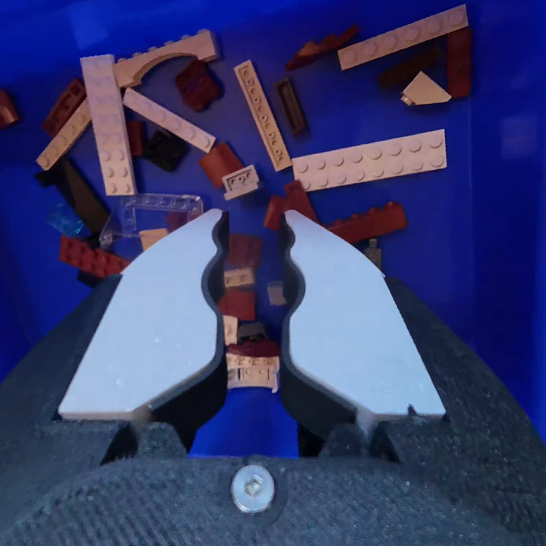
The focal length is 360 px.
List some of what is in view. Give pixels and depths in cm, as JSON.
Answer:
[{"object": "long tan plate", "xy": [371, 159], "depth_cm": 15.8}]

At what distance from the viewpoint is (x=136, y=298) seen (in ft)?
0.284

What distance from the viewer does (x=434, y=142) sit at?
15.0cm

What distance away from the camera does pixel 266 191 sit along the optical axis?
0.173 meters

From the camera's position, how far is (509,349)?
154mm

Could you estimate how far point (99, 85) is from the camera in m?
0.157

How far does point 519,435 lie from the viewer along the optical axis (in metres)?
0.065

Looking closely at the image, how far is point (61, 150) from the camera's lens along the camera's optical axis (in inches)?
6.93

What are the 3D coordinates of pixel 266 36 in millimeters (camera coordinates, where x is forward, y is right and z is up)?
(145, -3, 102)

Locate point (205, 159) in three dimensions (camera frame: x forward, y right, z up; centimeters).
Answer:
(16.5, -3.2, 5.5)

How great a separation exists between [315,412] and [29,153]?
199 millimetres

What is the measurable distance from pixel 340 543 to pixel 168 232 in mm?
154

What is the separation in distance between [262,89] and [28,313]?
0.196 meters

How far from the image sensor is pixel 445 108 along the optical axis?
14.8 cm
